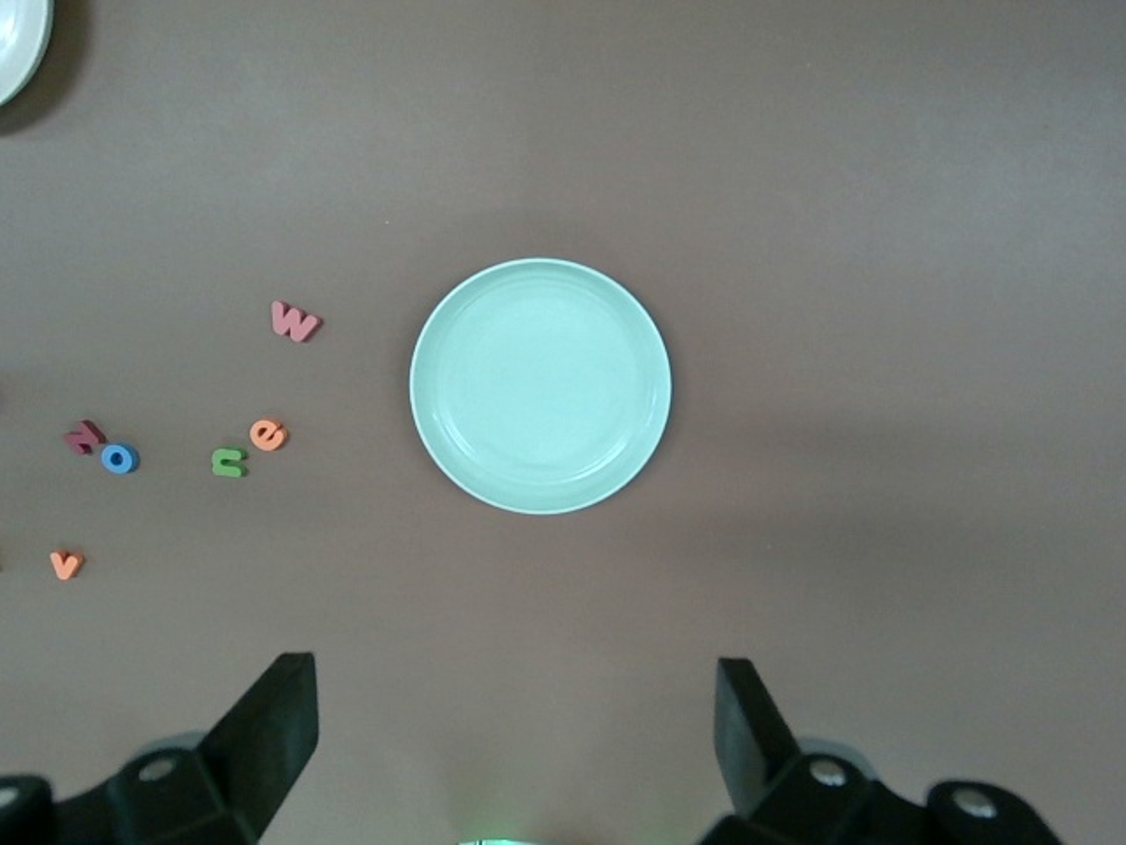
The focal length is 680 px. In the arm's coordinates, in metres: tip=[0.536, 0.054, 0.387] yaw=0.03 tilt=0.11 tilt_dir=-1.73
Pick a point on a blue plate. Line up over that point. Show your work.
Blue plate: pixel (541, 379)
Going straight down, the gripper lands at: (558, 394)
Error right in the image ≈ -0.014 m
Error up in the image ≈ 0.011 m
Image right, in the arm's axes = (cos(yaw), sin(yaw)) = (cos(0.03), sin(0.03)) = (1.000, 0.030)
Image up, in the arm's axes = (-sin(yaw), cos(yaw)) = (-0.030, 1.000)
Move = error right · image right + error up · image up = -0.014 · (1.000, 0.030) + 0.011 · (-0.030, 1.000) = (-0.014, 0.011) m
New position = tip + move = (0.536, 0.054) + (-0.014, 0.011) = (0.522, 0.065) m
Length of the move = √((-0.014)² + 0.011²) = 0.018 m
Already lined up (within 0.02 m)? 0.018 < 0.02, so yes
